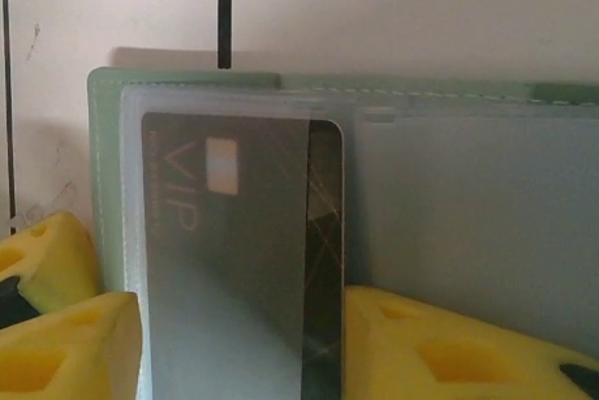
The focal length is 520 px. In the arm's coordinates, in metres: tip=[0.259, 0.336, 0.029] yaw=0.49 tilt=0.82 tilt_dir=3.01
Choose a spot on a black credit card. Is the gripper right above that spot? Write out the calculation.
Black credit card: pixel (242, 192)
Spot straight below the gripper: (285, 294)
Offset right in the picture ≈ -0.010 m
Offset up in the picture ≈ 0.020 m
Picture right, in the arm's axes = (cos(yaw), sin(yaw)) = (cos(0.49), sin(0.49)) = (0.882, 0.471)
Picture up, in the arm's axes = (-sin(yaw), cos(yaw)) = (-0.471, 0.882)
Move = offset right * picture right + offset up * picture up = -0.010 * (0.882, 0.471) + 0.020 * (-0.471, 0.882) = (-0.018, 0.013) m
Target = tip + move = (0.259, 0.336) + (-0.018, 0.013) = (0.241, 0.349) m
Length of the move = sqrt((-0.018)^2 + 0.013^2) = 0.022 m
Lined up (within 0.02 m)? 0.022 >= 0.02, so no
